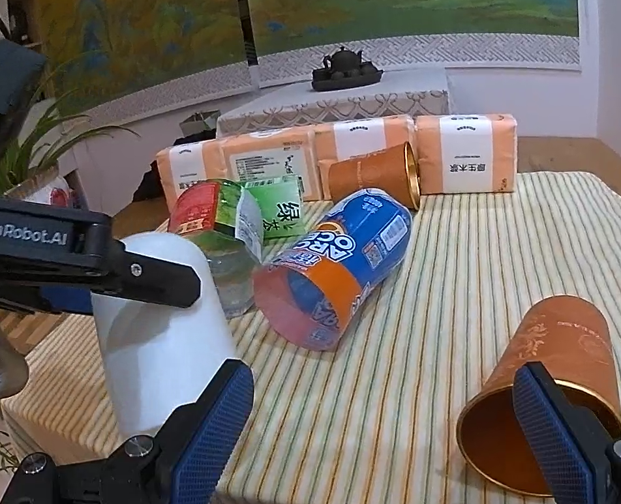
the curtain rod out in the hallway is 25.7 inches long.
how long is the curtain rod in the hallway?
it's 25.7 inches long.
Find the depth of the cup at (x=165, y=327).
I'd estimate 174 millimeters.
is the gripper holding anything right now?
it doesn't look like it's gripping anything, since its two blue-padded fingers are wide apart with no object clamped between them.
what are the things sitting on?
they're on a table covered with a striped cloth.
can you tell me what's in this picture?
a robot gripper is over a table with two orange-brown cups, a cut-off bottle with a blue and orange label, a clear container with a red and green label, a white cylindrical object and a row of orange and white tissue packs, with a dark teapot in the background.
